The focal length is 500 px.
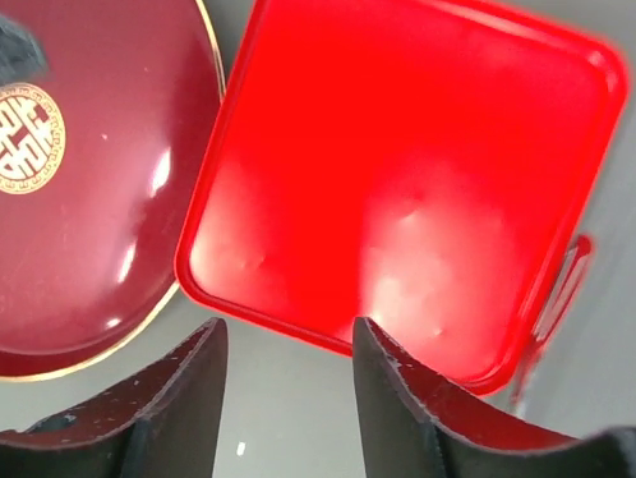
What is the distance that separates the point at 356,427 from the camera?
28.3cm

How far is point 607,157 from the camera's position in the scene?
257 mm

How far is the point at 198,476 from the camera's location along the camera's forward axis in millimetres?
101

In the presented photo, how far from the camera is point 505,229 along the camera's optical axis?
0.825 ft

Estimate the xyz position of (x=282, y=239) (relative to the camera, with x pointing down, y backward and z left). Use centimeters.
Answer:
(0.1, -25.8, 1.8)

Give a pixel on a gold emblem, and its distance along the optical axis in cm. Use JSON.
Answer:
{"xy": [18, 138], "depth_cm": 31.5}

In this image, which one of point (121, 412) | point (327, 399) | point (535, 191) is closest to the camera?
point (121, 412)

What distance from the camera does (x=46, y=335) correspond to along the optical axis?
12.36 inches

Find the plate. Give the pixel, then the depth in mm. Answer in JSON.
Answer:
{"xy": [84, 243], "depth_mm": 308}

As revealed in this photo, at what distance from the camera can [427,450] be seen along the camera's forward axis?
66 mm

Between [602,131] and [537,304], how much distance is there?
9.0 cm

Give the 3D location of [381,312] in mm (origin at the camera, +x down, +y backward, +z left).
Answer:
(38, -256, -32)

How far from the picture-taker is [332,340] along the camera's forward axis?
25.9cm

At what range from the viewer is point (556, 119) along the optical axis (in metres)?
0.25

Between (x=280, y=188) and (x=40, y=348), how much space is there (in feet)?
0.64

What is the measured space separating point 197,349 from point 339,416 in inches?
7.68

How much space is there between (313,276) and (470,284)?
79mm

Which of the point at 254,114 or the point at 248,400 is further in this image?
the point at 248,400

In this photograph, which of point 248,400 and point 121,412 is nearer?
point 121,412
